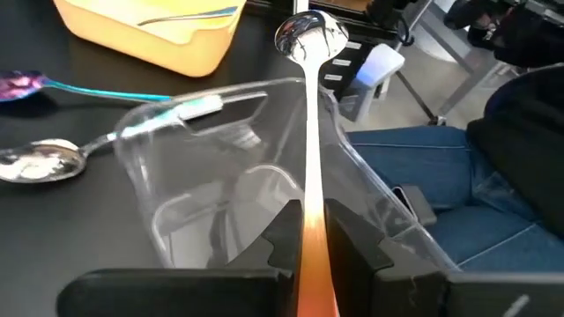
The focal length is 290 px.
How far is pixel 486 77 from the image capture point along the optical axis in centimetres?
200.1

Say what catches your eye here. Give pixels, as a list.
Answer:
- orange-handled silver spoon (308, 132)

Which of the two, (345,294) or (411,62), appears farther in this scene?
(411,62)

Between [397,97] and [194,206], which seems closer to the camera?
[194,206]

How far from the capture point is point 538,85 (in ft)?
1.728

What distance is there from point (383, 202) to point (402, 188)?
3.3cm

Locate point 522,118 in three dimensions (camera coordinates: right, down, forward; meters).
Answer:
(0.452, -0.081, 0.536)

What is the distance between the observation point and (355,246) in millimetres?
68

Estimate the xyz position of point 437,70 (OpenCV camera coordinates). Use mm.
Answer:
(1500, -894, 2774)

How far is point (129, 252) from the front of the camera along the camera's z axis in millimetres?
216

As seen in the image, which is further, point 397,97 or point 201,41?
point 397,97

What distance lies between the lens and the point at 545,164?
49.0cm

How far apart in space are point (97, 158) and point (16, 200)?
0.204 ft

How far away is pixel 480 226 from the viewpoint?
525 millimetres

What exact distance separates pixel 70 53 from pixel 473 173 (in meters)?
0.708

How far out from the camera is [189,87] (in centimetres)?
34.7

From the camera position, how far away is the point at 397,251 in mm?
66

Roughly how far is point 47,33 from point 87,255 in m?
0.280
